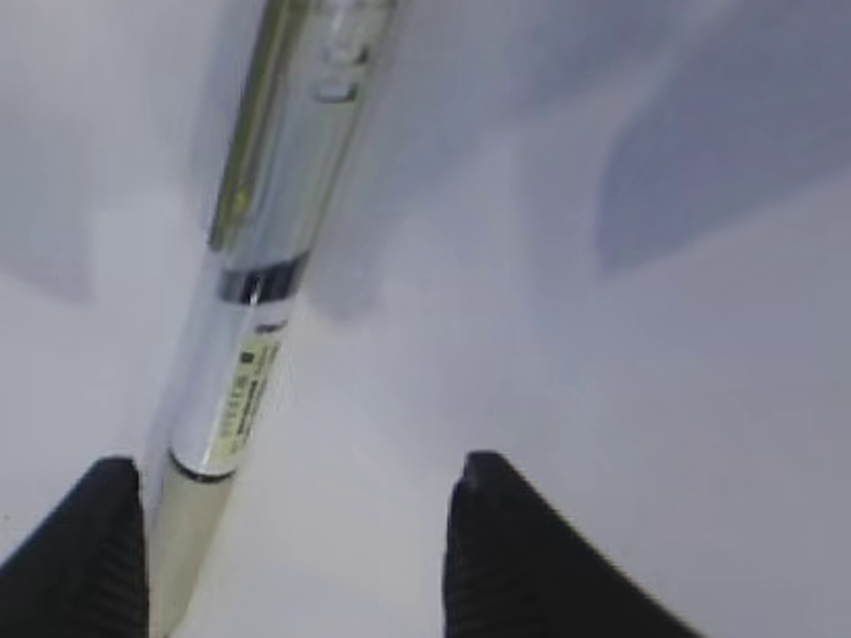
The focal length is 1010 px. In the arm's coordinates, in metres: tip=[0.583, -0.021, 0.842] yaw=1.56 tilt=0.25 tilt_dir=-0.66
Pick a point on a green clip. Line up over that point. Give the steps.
Green clip: pixel (261, 98)
Spot straight below the gripper: (327, 287)
Offset right in the picture: about -0.009 m
Offset up in the picture: about 0.032 m
Picture right, in the arm's axes = (cos(yaw), sin(yaw)) = (cos(1.56), sin(1.56)) = (0.011, 1.000)
Picture up, in the arm's axes = (-sin(yaw), cos(yaw)) = (-1.000, 0.011)
Move = offset right * picture right + offset up * picture up = -0.009 * (0.011, 1.000) + 0.032 * (-1.000, 0.011) = (-0.032, -0.009) m
Goal = tip + move = (0.583, -0.021) + (-0.032, -0.009) = (0.551, -0.030) m
Distance to move = sqrt((-0.032)^2 + (-0.009)^2) = 0.033 m
Lined up already (within 0.02 m)? 0.033 >= 0.02, so no
